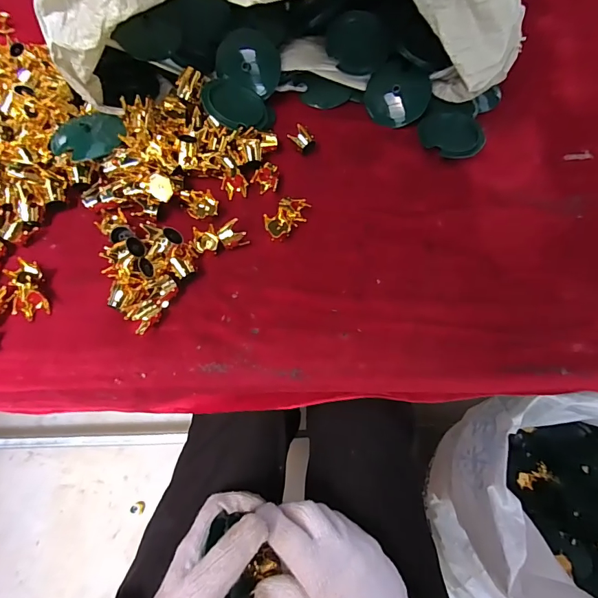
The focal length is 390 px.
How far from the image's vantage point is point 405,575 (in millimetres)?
351

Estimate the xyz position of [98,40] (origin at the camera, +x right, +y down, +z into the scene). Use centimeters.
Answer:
(-18.6, -24.0, 36.5)

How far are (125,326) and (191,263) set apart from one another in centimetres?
8.3

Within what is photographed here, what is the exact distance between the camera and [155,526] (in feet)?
1.381

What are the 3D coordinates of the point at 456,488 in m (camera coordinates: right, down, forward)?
(0.219, 0.264, 0.549)

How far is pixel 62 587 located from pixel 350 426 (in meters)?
0.909

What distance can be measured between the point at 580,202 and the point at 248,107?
0.385 m

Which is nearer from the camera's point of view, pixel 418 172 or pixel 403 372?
pixel 403 372

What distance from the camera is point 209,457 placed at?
40.6 centimetres

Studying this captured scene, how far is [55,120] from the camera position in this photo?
44.3cm

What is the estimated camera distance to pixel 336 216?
41.8 centimetres

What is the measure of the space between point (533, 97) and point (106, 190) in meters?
0.519

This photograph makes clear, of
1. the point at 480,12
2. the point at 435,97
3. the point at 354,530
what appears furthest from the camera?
the point at 435,97

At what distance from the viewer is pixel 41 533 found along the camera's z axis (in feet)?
3.047

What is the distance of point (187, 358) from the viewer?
351 millimetres

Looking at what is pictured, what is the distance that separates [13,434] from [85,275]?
0.907m

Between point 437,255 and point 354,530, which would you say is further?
point 437,255

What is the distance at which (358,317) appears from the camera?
14.48 inches

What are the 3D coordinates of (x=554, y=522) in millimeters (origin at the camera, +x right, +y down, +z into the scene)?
(414, 362, 638)

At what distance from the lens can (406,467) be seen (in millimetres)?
427

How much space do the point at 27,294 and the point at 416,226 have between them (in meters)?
0.382

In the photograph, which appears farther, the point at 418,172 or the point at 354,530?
the point at 418,172

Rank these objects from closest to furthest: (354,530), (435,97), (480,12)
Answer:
1. (354,530)
2. (480,12)
3. (435,97)
